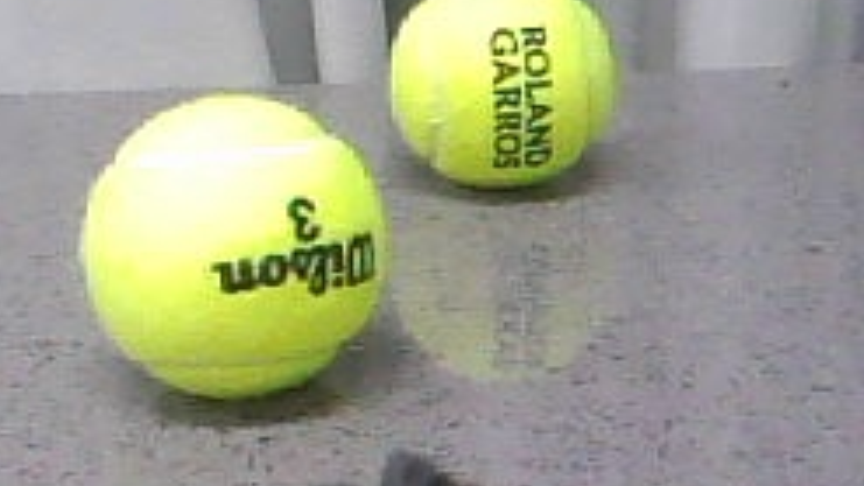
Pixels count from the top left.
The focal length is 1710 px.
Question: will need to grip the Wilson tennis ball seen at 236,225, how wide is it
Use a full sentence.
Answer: Side to side, the width of the Wilson tennis ball seen at 236,225 is about 6.6 centimetres.

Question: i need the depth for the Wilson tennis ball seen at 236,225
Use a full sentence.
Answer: In camera coordinates, the Wilson tennis ball seen at 236,225 has a depth of 35.6 centimetres.

